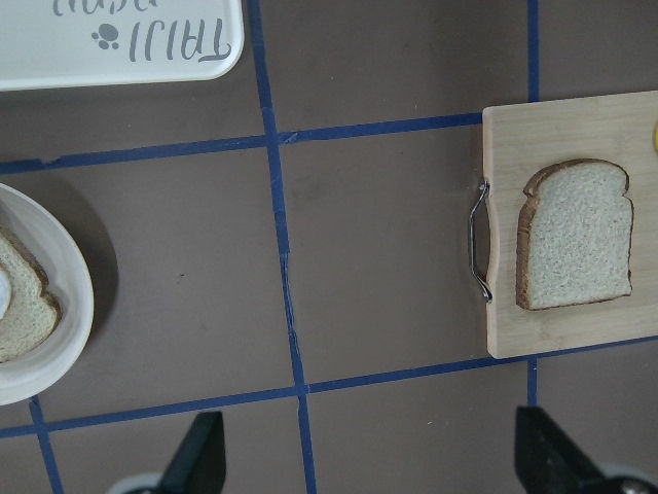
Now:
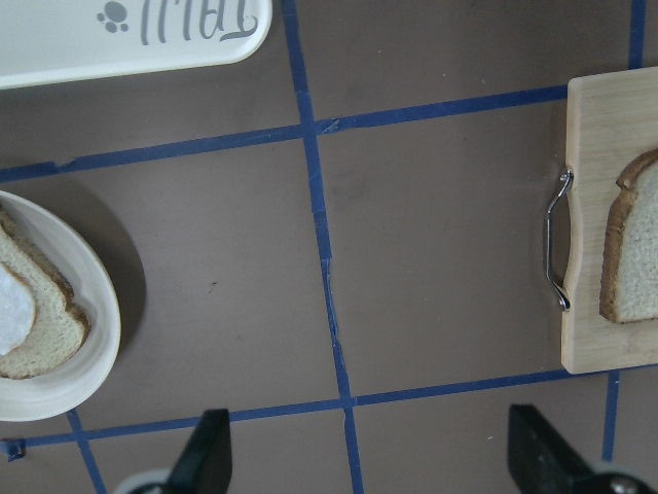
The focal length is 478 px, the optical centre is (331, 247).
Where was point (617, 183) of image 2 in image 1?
[524, 192]
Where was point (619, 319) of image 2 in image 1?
[531, 306]
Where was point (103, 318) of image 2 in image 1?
[75, 306]
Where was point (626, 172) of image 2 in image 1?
[530, 182]
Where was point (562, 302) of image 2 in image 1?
[486, 294]
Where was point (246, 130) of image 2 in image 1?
[217, 138]
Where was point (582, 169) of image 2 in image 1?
[496, 179]
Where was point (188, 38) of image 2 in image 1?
[171, 58]
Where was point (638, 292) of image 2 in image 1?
[546, 284]
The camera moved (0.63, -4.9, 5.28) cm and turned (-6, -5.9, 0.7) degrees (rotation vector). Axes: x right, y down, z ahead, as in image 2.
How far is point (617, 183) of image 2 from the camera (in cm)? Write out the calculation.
Match in image 1: (524, 192)
Lens distortion: small
With the camera's turn undone = (524, 192) rotated by (6, 5.9, -0.7) degrees = (587, 134)
Shift in y = 134 - 183 = -49 px
Pixels from centre = 134 - 247 = -113 px
Depth = (focal length * move down - pixels from centre * move ahead) / shift = (478 * (-4.9) - (-113) * 5.28) / (-49) = (-2342.2 - (-596.64)) / (-49) = -1745.56 / (-49) = 35.6 cm
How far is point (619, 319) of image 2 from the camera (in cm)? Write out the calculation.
Match in image 1: (531, 306)
Lens distortion: small
With the camera's turn undone = (531, 306) rotated by (6, 5.9, -0.7) degrees = (590, 254)
Shift in y = 254 - 319 = -65 px
Pixels from centre = 254 - 247 = 7 px
Depth = (focal length * move down - pixels from centre * move ahead) / shift = (478 * (-4.9) - 7 * 5.28) / (-65) = (-2342.2 - 36.96) / (-65) = -2379.16 / (-65) = 36.6 cm
